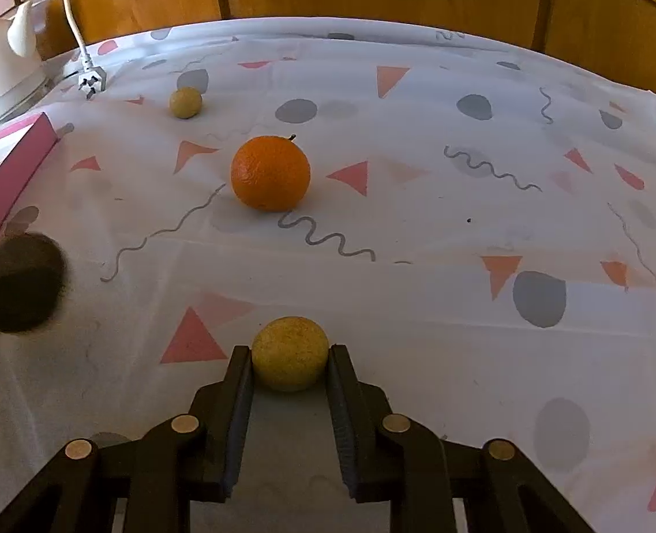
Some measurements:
Prompt: what is the distance from camera to pixel [308, 22] minus the distance to pixel [422, 135]
Response: 10.9 cm behind.

Prompt: what is the distance from camera to pixel [142, 125] minus the distance to pixel [405, 295]
Response: 8.6 cm behind.

Prompt: what is the distance from camera to pixel [243, 72] minus the distance to pixel [27, 430]
Response: 15.6 cm behind.

